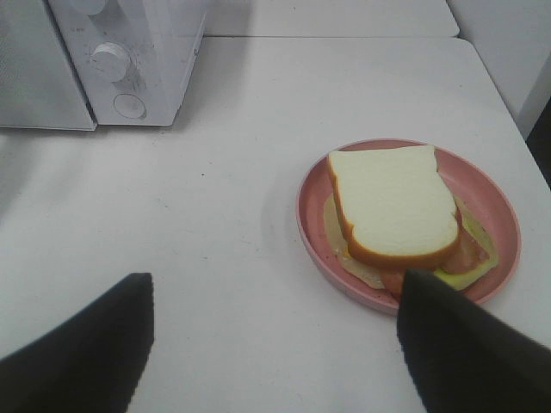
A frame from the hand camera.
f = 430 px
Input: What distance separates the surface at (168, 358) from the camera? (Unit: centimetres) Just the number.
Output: 35.4
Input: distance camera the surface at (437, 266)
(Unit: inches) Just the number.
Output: 14.5
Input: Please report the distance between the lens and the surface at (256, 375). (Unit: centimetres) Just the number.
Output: 34.4
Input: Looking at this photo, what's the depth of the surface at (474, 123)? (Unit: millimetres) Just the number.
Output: 557
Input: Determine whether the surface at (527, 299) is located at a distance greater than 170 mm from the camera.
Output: yes
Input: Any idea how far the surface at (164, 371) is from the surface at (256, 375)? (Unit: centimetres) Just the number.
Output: 7.4
